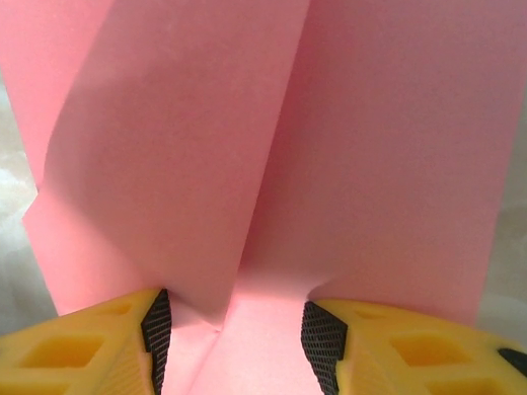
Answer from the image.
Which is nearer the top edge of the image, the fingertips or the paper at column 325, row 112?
the paper at column 325, row 112

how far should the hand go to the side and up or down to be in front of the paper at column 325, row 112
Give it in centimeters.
1.4 to the right and 4.9 up

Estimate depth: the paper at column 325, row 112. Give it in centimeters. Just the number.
7.1

